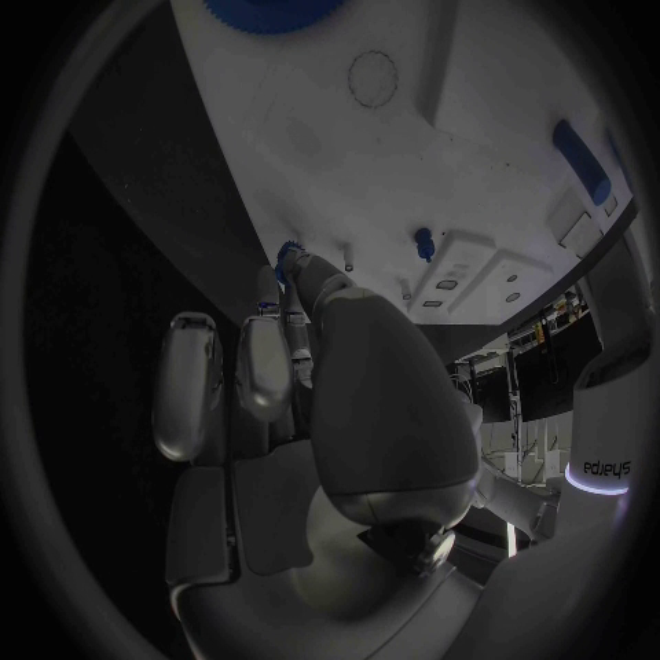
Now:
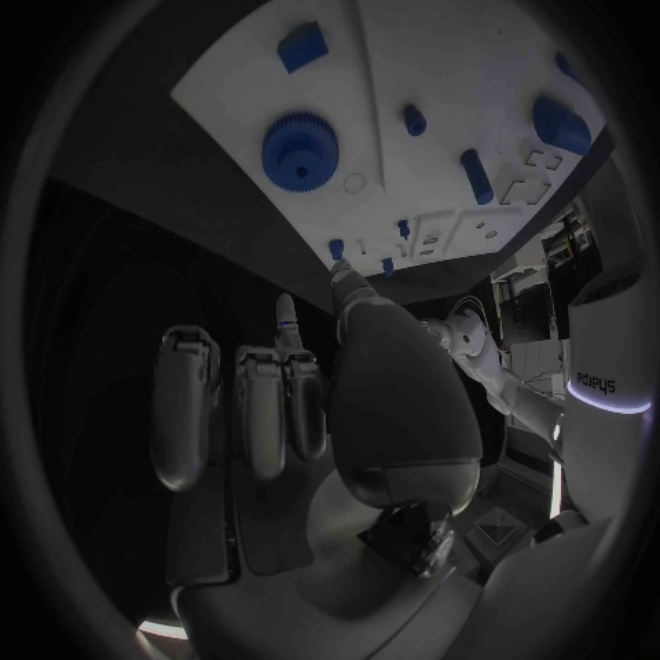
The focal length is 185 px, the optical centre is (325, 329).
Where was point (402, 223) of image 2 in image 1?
[422, 234]
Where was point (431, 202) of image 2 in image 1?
[477, 209]
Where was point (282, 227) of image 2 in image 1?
[207, 160]
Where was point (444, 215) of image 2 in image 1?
[484, 242]
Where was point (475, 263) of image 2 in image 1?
[468, 335]
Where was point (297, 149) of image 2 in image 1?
out of view
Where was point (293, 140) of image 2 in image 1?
out of view
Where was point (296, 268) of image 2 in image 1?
[229, 273]
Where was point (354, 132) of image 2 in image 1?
out of view
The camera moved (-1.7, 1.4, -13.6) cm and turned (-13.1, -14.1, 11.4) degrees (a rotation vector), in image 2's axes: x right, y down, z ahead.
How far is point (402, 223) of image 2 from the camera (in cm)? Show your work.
Match in image 1: (422, 234)
Lens distortion: too large to triangulate
Estimated depth ≈ 22.1 cm
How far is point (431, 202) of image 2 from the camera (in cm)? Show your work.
Match in image 1: (477, 209)
Lens distortion: too large to triangulate
Estimated depth ≈ 18.5 cm
